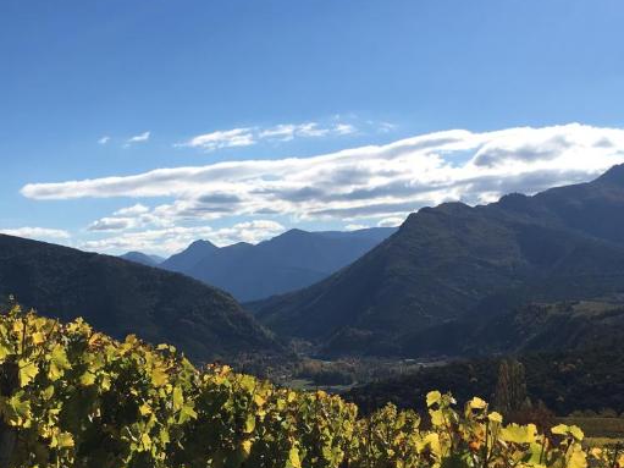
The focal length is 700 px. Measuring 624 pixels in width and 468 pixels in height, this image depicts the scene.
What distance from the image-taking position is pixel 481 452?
14.5ft

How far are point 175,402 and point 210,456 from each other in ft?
5.86

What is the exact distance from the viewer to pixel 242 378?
10494 millimetres

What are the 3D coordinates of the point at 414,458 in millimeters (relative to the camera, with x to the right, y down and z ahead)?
(2088, 4611, 14042)

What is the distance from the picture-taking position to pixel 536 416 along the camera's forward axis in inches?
3058

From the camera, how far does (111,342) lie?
7.89m

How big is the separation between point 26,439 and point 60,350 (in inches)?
32.5

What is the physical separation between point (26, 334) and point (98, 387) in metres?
0.84

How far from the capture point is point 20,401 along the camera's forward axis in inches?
204

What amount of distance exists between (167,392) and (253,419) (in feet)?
6.66

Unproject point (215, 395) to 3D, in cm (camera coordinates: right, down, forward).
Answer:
(-132, 223, 950)

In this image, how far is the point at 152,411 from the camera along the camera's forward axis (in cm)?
722

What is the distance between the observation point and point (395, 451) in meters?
14.5

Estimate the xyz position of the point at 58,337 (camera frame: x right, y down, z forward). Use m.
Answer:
(-2.78, 1.16, 7.63)

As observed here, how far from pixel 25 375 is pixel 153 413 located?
2.23 m

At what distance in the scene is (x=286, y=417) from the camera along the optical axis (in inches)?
426

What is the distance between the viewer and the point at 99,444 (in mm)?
7006

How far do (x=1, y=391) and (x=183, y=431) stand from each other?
3910 millimetres
